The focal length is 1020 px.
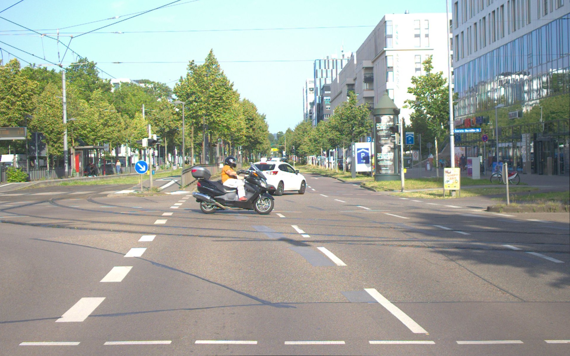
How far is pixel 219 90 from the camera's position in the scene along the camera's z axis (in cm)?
6493

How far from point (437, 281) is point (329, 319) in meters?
3.01

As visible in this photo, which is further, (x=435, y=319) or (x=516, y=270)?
(x=516, y=270)

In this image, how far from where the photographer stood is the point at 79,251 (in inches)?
647

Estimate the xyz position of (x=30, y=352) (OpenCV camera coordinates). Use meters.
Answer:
(-1.97, 1.38, 7.94)

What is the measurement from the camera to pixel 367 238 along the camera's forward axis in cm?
1847

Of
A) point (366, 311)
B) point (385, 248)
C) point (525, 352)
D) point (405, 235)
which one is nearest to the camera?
point (525, 352)

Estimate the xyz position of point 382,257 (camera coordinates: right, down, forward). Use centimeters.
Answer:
(144, 120, 1474)

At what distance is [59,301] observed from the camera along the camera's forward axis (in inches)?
419

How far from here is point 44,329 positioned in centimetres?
894

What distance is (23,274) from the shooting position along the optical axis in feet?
42.8

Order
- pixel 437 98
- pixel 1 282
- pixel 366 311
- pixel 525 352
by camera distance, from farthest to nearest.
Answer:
1. pixel 437 98
2. pixel 1 282
3. pixel 366 311
4. pixel 525 352

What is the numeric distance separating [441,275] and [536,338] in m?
4.26

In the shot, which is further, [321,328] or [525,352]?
[321,328]

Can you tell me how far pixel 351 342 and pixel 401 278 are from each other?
4200 millimetres

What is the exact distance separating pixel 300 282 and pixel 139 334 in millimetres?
3732

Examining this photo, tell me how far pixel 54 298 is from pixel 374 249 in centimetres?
669

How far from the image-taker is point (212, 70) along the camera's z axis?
6532 centimetres

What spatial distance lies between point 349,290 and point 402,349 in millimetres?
3332

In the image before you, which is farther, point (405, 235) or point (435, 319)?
point (405, 235)

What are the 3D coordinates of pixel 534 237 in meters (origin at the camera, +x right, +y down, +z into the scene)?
(4.52, 1.13, 18.33)

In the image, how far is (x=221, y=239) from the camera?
18416 mm

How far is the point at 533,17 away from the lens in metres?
79.0
